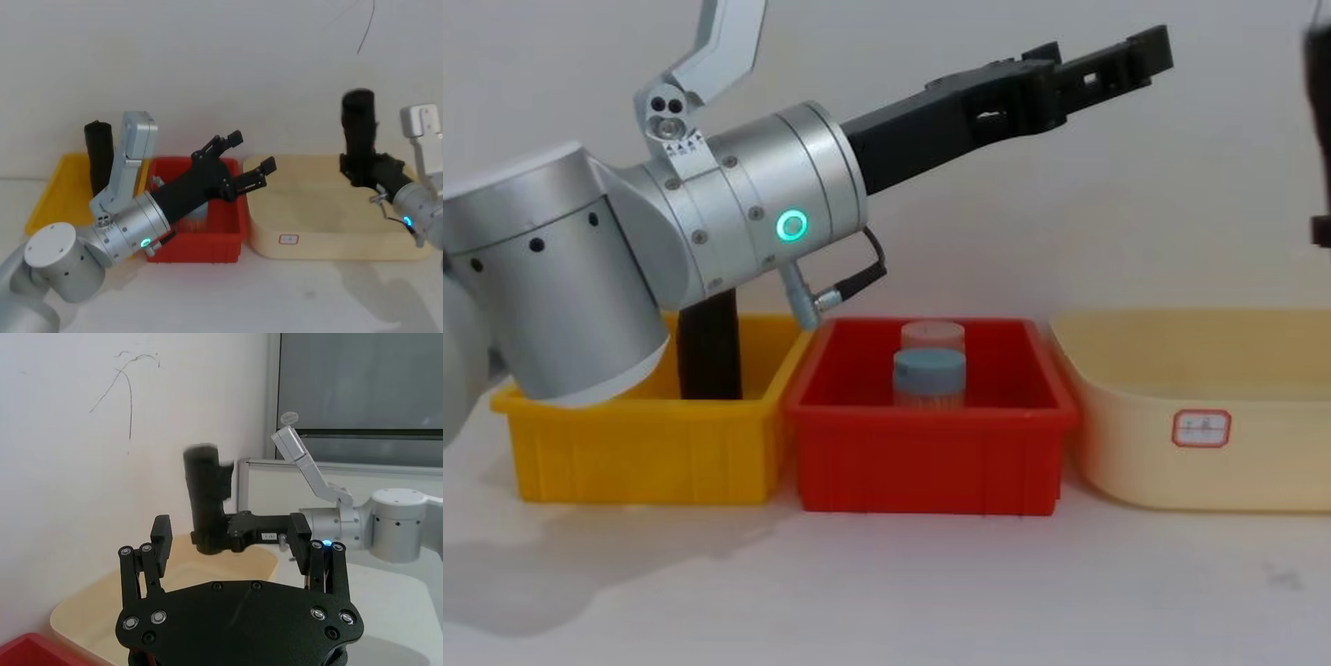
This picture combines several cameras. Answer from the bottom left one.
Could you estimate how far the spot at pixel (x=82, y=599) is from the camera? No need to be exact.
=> 43cm
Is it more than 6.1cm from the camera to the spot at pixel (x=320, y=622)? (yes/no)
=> yes
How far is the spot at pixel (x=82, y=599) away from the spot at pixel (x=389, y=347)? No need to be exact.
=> 113cm
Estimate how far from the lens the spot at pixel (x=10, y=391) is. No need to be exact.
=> 30cm
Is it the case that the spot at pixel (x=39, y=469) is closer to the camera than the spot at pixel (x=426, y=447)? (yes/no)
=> yes
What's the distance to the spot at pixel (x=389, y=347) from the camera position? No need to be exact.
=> 89cm
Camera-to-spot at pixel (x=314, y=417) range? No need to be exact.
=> 104cm
